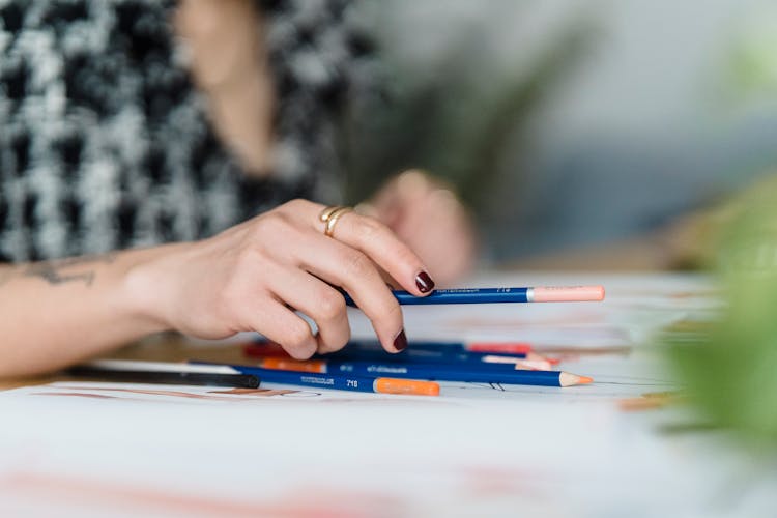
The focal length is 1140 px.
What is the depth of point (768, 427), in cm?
29.8
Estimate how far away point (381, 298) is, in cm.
53.2
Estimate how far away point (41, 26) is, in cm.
79.9
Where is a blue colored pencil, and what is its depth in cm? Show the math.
Location: (426, 373)
Opposite edges: (236, 367), (591, 379)
Span in the image = sqrt((591 - 236)**2 + (379 - 367)**2) = 355 px
Physical span ~ 16.5 cm
Distance from the camera = focal length * physical span / span in the image = 1140 * 16.5 / 355 = 53.0 cm
